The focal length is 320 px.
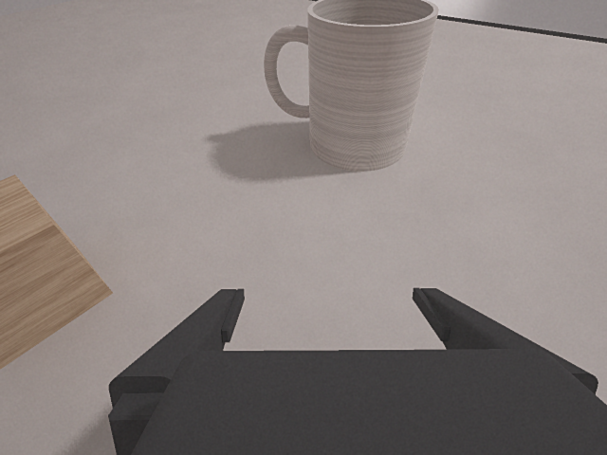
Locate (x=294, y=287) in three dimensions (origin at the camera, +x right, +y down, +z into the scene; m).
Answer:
(-0.005, 0.033, 0.173)

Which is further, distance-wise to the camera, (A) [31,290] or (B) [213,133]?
(B) [213,133]

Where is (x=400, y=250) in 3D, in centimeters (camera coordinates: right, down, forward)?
(5.8, 1.4, 18.9)

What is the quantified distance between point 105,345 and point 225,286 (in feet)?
0.203

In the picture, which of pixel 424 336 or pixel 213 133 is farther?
pixel 213 133

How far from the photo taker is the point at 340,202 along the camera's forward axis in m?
0.219

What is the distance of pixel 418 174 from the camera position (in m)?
0.237

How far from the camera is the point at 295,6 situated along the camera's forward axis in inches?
23.23

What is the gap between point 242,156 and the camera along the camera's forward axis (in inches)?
10.25

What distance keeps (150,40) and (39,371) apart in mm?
490

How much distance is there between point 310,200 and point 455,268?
0.100 meters

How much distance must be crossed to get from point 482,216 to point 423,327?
0.094m

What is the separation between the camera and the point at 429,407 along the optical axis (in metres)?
0.038

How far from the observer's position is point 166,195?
9.04 inches

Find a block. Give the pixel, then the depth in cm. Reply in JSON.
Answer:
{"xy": [38, 274], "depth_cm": 14.0}

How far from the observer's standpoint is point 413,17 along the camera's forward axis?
21.8 cm

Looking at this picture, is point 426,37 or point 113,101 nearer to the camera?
point 426,37

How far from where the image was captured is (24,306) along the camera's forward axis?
0.467 ft

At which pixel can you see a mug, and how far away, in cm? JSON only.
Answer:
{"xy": [358, 77], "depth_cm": 19.3}
